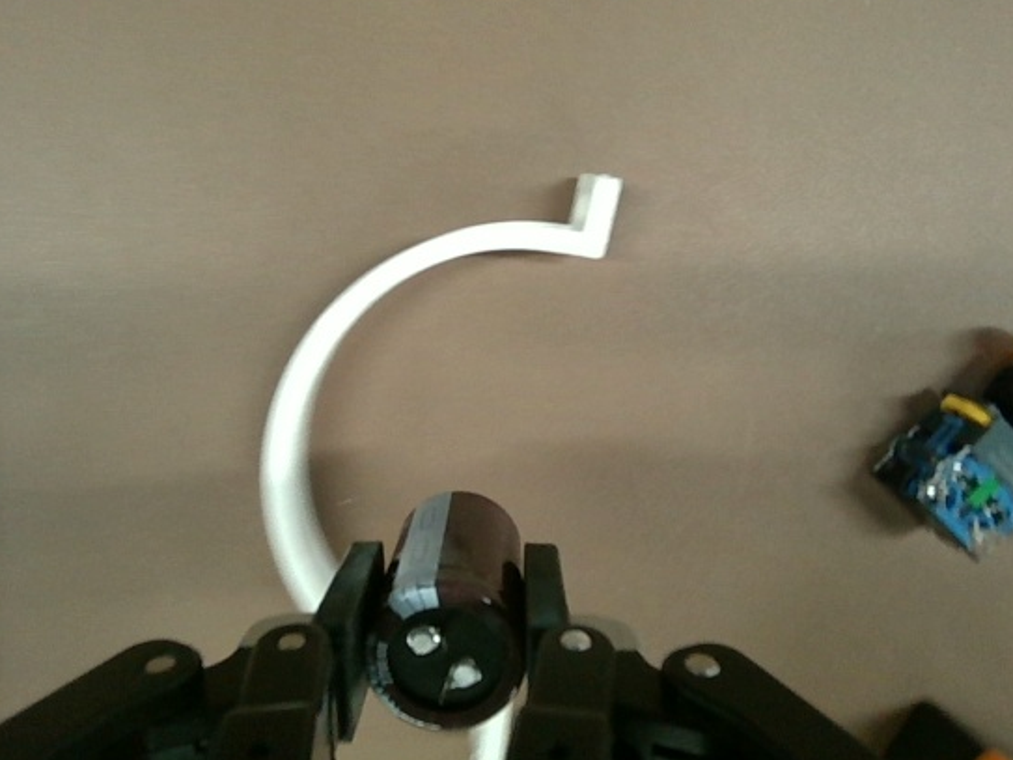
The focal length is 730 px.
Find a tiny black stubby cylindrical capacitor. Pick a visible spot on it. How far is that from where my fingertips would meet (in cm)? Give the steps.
Where the fingertips would meet: at (451, 612), depth ≈ 16.4 cm
Tiny black stubby cylindrical capacitor: at (446, 637), depth ≈ 12.7 cm
Ahead = object depth - fingertip depth = 12.7 - 16.4 = -3.7 cm
Right of the fingertips ≈ 0.2 cm
Down from the fingertips ≈ -1.0 cm
Distance = √(ahead² + right² + down²) = √((-3.7)² + 0.2² + (-1.0)²) = 3.8 cm
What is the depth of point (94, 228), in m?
0.229
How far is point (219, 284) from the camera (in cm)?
23.4
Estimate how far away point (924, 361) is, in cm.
25.5
